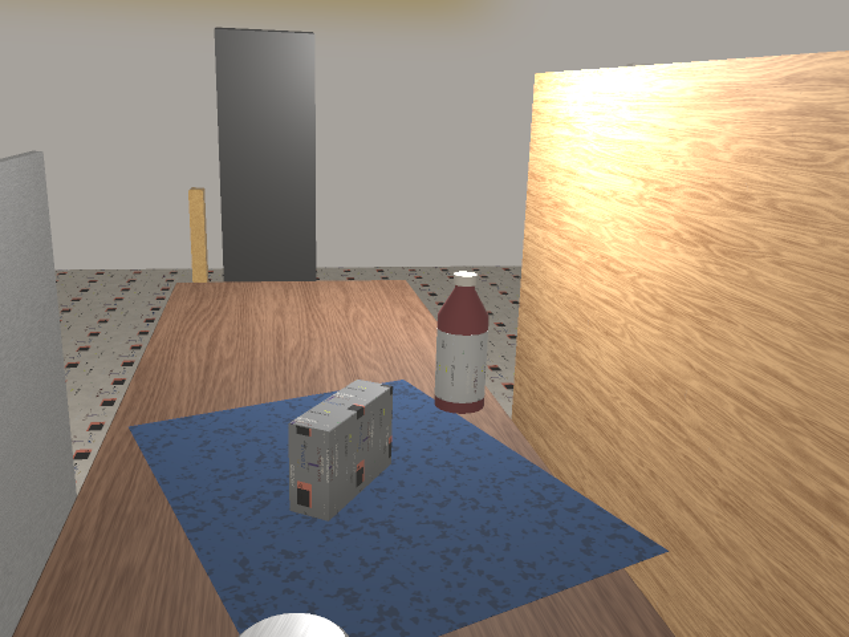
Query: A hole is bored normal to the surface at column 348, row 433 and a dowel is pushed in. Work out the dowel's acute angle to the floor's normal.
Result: 90 degrees
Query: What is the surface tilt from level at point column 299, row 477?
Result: 90 degrees
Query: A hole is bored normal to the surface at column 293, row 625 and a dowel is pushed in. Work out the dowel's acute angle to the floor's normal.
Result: 0 degrees
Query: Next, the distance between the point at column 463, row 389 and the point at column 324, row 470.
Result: 315 mm
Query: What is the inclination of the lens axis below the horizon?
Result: 16 degrees
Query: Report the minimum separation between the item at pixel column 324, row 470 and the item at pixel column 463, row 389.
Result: 171 mm
